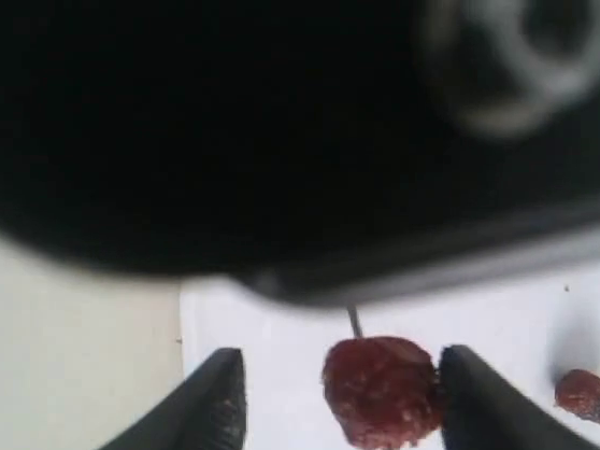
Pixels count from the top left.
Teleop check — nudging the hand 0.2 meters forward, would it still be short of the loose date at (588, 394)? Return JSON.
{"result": false}

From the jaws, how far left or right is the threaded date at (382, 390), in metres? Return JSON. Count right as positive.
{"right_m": 0.009}

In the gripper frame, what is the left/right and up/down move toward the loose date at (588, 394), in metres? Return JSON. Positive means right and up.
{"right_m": 0.113, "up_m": -0.077}

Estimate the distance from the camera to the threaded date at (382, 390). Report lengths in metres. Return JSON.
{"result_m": 0.123}

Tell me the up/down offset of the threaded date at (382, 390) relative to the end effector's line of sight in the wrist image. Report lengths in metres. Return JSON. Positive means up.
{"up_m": -0.002}

